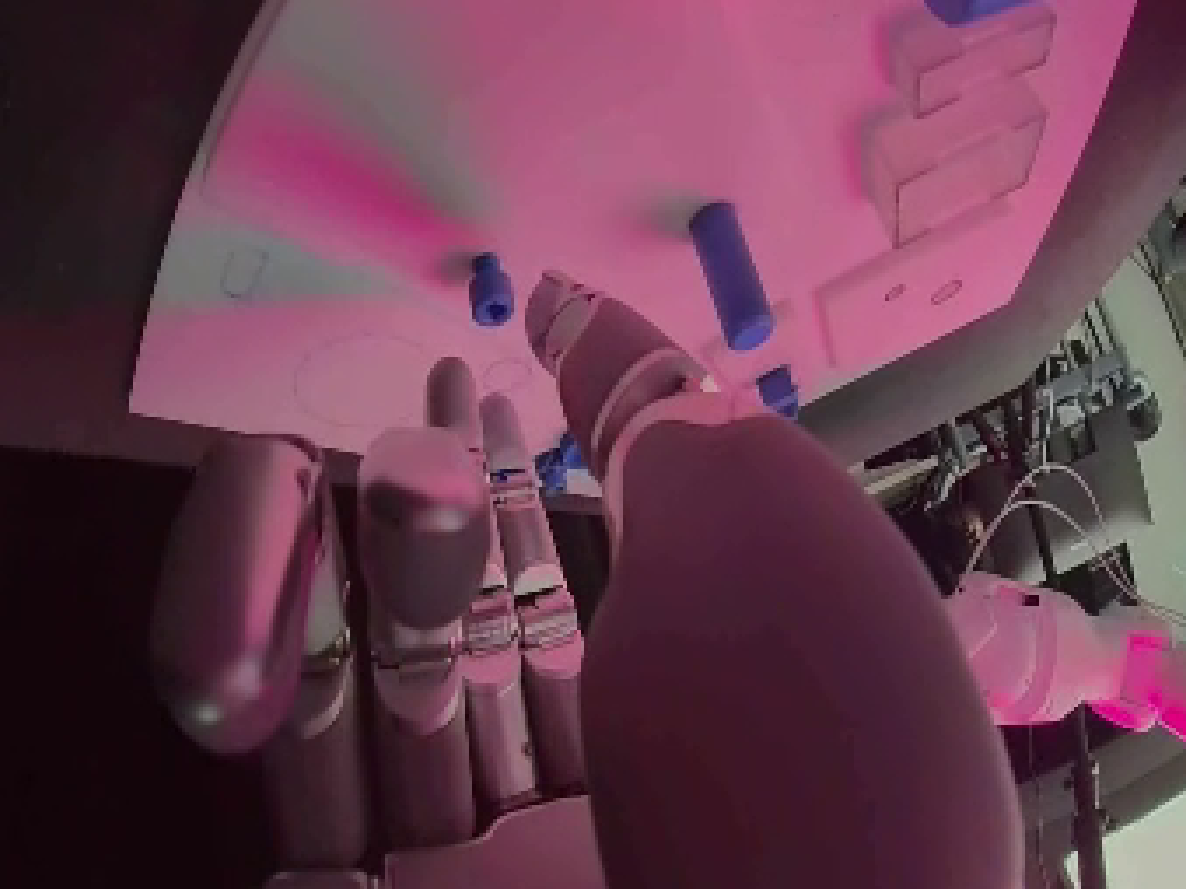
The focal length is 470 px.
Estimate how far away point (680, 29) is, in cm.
9.2
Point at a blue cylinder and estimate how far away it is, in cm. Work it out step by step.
Pixel: (715, 229)
Edges: (709, 209), (754, 345)
Span in the image = sqrt((754 - 709)^2 + (345 - 209)^2) = 143 px
Actual span ≈ 4.1 cm
Depth = focal length * actual span / span in the image = 470 * 4.1 / 143 = 13.5 cm
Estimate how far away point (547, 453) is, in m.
0.29
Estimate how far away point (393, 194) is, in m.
0.11
